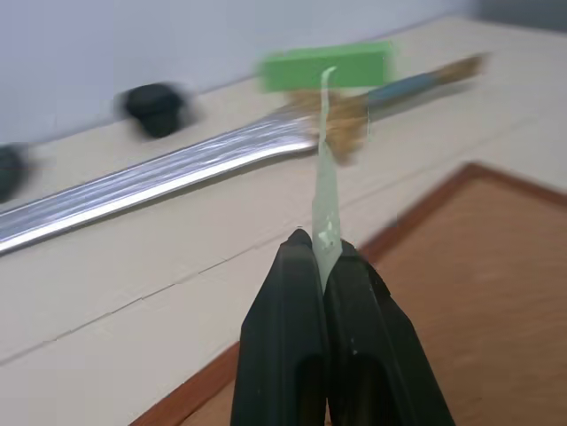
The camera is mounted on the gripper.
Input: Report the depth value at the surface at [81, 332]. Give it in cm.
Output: 25.3 cm
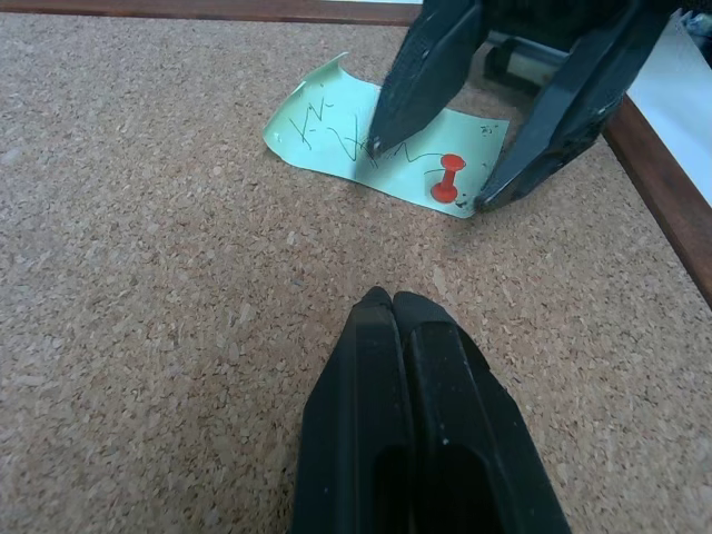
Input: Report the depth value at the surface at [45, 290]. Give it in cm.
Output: 10.7 cm
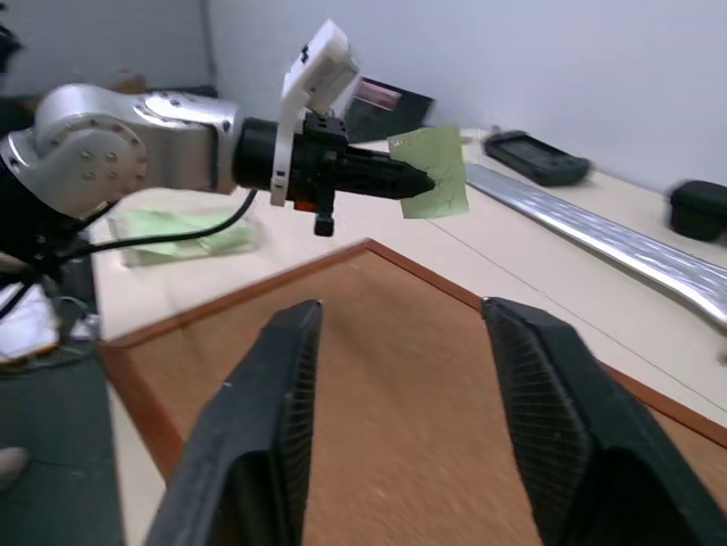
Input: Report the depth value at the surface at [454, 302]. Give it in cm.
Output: 40.7 cm
